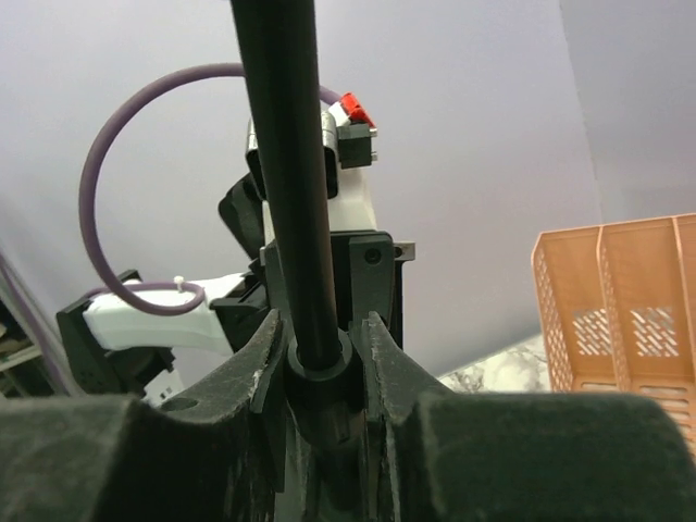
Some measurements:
Q1. In terms of distance to the camera, which is greater: the surface at column 157, row 116 or the surface at column 539, row 494?
A1. The surface at column 157, row 116 is further away.

Q2. In terms of distance to the camera, which is greater: the surface at column 534, row 28 or the surface at column 199, row 398?
A2. The surface at column 534, row 28 is further away.

Q3. How far back from the lens is the surface at column 630, row 343? Use centimeters.
A3. Approximately 63.5 centimetres.

Q4. i need the depth for the surface at column 33, row 246
Use centimeters.
A4. Looks like 68.9 centimetres.

Q5. Estimate the camera's range to the surface at column 171, row 147. Use centimeters.
A5. Roughly 67.8 centimetres.

